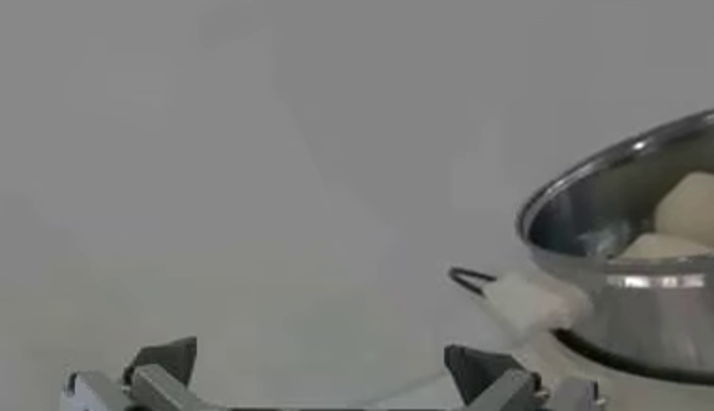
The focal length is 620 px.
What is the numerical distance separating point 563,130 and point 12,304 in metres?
0.630

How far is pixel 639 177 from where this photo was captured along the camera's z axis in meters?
0.529

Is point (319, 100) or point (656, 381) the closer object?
point (656, 381)

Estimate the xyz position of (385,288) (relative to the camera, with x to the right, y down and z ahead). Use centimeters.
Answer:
(2.9, 9.2, 69.5)

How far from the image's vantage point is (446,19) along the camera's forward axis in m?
0.659

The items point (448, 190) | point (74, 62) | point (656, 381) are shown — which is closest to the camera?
point (656, 381)

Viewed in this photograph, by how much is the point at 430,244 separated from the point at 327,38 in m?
0.249

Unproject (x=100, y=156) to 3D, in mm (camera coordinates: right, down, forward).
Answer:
(-269, -51, 620)

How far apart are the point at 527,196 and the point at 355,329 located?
0.242 metres

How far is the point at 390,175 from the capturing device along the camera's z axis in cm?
67.6

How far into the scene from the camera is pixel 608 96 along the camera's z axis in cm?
70.5

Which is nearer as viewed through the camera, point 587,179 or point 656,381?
point 656,381

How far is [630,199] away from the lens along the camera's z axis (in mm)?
529

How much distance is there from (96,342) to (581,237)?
19.65 inches

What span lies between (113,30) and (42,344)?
1.133 feet

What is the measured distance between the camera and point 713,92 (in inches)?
28.62

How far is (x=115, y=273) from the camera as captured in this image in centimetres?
64.2

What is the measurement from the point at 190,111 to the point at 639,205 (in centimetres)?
42.7

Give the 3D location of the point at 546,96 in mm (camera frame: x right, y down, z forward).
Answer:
(202, -118, 692)

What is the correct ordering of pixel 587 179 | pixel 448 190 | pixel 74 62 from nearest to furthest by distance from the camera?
pixel 587 179 < pixel 74 62 < pixel 448 190

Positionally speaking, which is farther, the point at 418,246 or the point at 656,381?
the point at 418,246

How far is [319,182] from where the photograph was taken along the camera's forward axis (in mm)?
663

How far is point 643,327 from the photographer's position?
0.373 m
